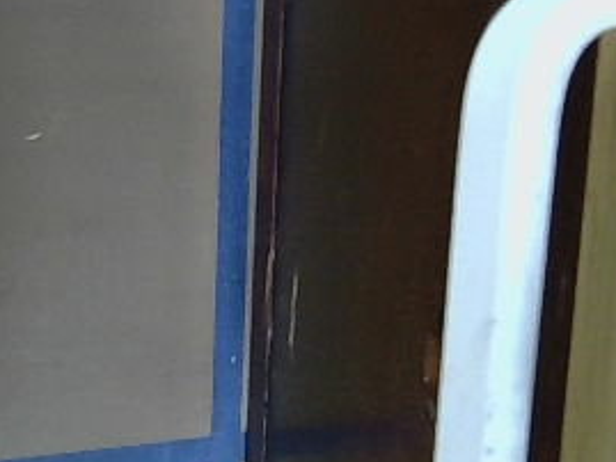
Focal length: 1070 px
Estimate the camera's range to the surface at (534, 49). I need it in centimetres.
It's roughly 14.9 cm from the lens.
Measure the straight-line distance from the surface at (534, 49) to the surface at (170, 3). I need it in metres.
0.177 m
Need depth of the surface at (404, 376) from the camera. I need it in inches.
Approximately 10.0 in.
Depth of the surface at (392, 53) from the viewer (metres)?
0.249 m or so.
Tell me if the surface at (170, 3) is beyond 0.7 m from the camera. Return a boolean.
false
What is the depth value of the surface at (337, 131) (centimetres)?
That's 27.5 cm.
